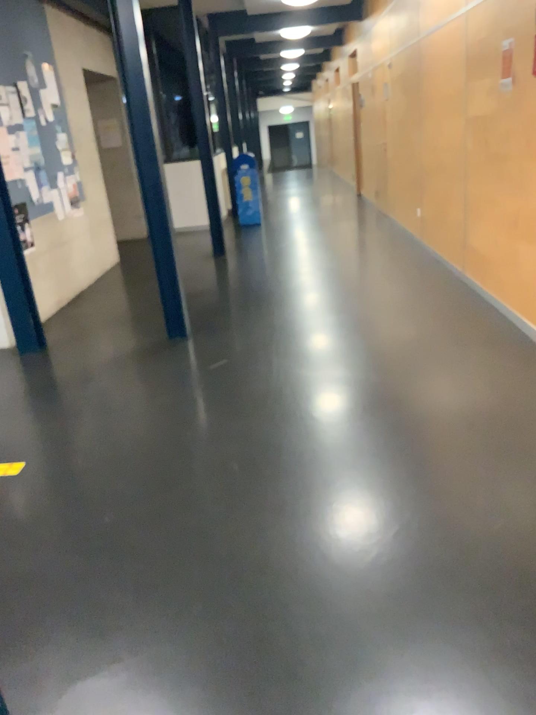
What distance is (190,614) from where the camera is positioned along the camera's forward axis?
6.14 ft

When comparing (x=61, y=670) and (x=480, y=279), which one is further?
(x=480, y=279)

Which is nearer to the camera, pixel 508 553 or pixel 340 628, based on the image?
pixel 340 628

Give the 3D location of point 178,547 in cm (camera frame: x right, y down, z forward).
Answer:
(-32, 72, 218)

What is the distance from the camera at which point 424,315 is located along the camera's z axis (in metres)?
4.36

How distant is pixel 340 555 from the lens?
6.72 ft

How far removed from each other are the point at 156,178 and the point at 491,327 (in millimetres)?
2490

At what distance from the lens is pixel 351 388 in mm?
3336

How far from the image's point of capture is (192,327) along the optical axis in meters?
4.68

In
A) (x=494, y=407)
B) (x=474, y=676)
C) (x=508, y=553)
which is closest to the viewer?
(x=474, y=676)

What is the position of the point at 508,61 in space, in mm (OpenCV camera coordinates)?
(1525, -1820, 3793)

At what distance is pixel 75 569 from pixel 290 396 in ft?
5.00

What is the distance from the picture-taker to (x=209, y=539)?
2.21 metres

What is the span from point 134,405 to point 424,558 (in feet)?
6.42

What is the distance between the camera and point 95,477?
107 inches

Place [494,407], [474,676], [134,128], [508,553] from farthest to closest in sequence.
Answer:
[134,128], [494,407], [508,553], [474,676]

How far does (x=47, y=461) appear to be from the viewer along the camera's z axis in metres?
2.93

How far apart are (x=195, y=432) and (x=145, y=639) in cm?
130

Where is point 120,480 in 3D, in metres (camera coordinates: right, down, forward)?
(-0.65, 0.58, 2.67)

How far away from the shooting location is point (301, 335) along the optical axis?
4.23 metres

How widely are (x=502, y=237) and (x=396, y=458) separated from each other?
226cm

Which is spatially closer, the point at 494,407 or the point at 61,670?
the point at 61,670

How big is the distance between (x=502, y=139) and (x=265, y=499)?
2993mm
